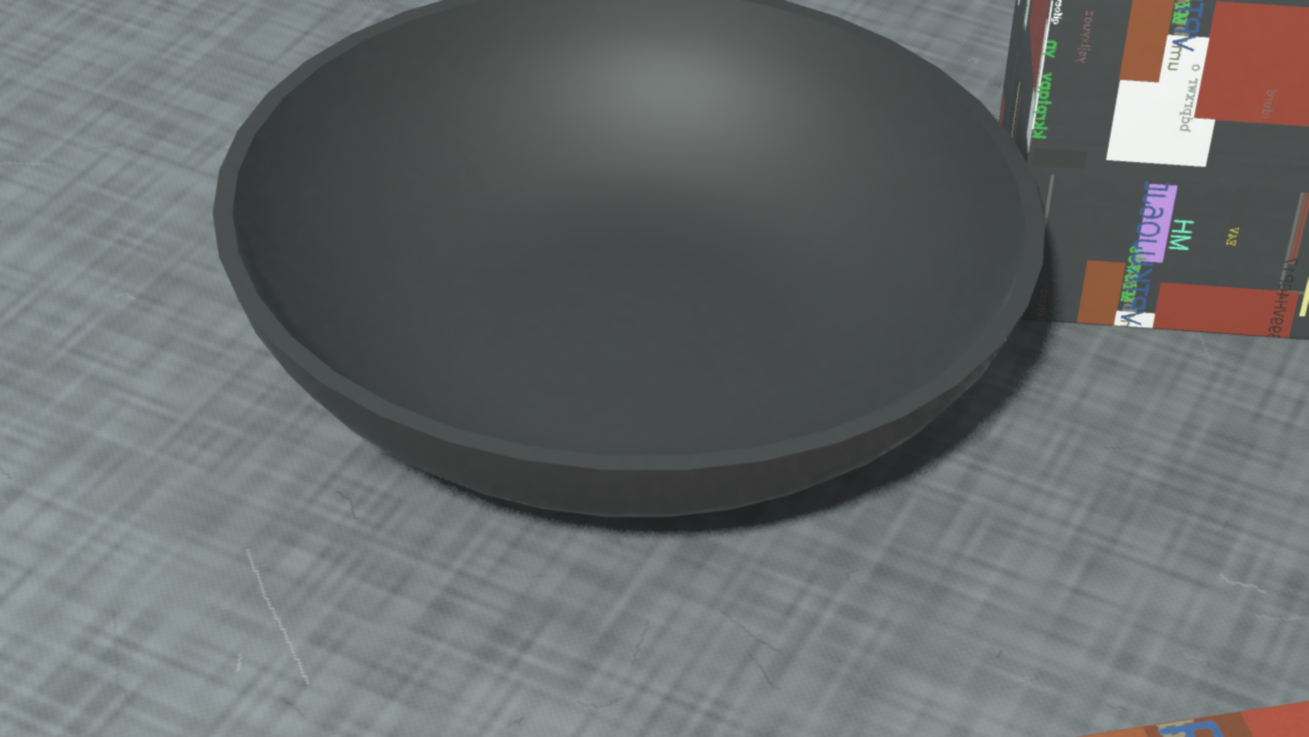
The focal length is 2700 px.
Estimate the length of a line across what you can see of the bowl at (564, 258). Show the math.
Real size ≈ 12.4 cm
Edge pixels: (220, 258), (1042, 258)
Size in pixels = 1042 − 220 = 822 px
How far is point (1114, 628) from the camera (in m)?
0.397
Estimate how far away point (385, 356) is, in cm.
42.9
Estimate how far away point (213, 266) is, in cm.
45.6
